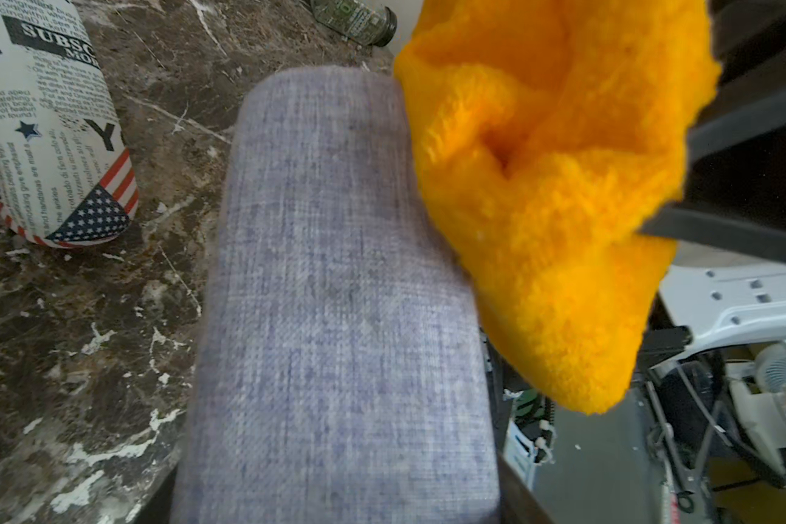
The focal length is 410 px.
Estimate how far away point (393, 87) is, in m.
0.101
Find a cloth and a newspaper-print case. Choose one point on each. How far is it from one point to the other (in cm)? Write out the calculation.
Cloth: pixel (337, 501), depth ≈ 6.6 cm
Newspaper-print case: pixel (33, 88), depth ≈ 19.2 cm
Offset in the image plane ≈ 17.8 cm
Depth offset = 19.2 - 6.6 = 12.6 cm
Total distance = sqrt(offset in the image plane^2 + depth offset^2) = sqrt(17.8^2 + 12.6^2) = 21.8 cm
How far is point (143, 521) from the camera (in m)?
0.072
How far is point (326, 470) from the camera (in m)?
0.067
